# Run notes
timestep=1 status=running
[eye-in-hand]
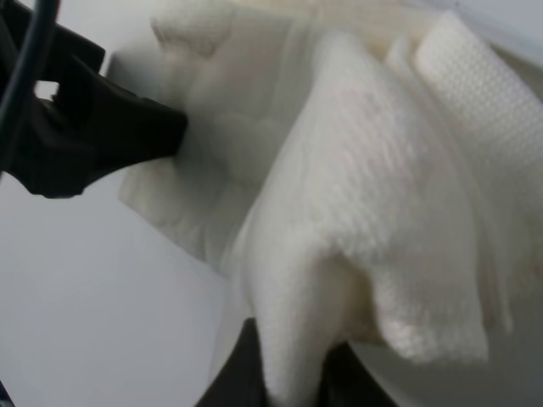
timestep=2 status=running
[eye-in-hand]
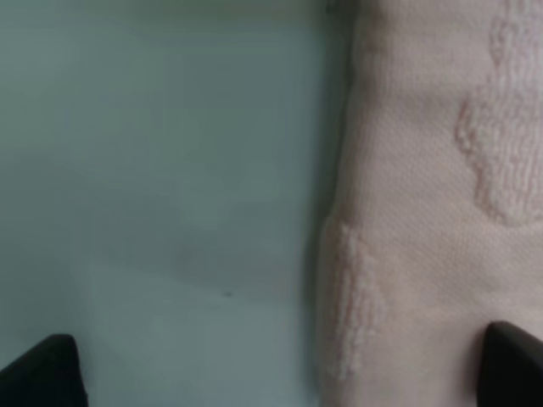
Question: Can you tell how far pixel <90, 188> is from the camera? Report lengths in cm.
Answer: 11.9cm.

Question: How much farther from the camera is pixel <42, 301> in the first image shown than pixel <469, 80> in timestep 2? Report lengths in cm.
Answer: 23.6cm.

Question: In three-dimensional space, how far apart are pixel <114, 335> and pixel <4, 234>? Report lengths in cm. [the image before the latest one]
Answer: 12.9cm.

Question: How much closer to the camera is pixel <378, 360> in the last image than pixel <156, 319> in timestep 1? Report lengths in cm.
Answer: 15.5cm.

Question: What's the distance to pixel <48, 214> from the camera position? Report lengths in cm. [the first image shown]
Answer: 32.8cm.

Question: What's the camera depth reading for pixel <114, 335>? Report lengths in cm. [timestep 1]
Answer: 30.1cm.

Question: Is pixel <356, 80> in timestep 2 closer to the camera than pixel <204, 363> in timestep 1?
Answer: Yes.

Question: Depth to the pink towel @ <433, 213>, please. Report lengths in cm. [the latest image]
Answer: 11.5cm.

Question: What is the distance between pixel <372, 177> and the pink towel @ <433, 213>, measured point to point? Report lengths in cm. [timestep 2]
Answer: 1.6cm.

